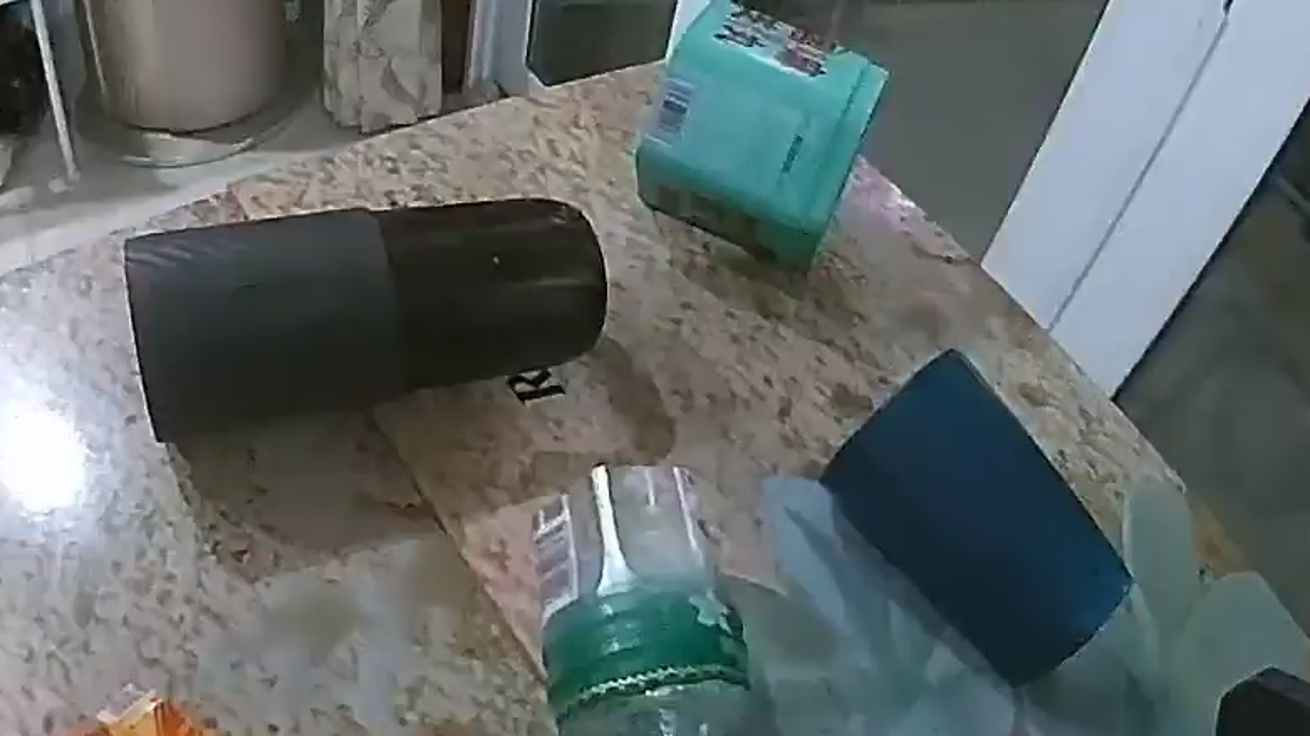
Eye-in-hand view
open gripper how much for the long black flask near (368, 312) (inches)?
3 in.

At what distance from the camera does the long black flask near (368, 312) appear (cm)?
35 cm.

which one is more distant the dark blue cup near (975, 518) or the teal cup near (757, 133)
The teal cup.

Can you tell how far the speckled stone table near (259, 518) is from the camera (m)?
0.37 m.

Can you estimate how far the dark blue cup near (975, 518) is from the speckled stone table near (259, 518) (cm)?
26 cm.

